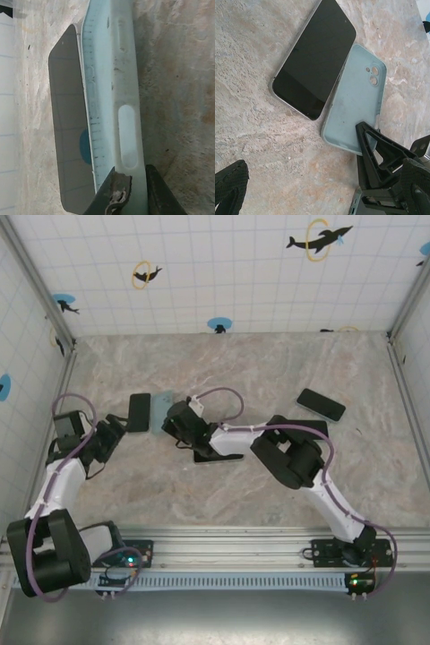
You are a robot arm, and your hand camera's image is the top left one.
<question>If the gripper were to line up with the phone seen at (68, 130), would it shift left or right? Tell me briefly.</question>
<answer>Left, judging by the image.</answer>
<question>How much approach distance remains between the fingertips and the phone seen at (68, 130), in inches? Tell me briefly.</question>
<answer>Approx. 3.2 inches.</answer>
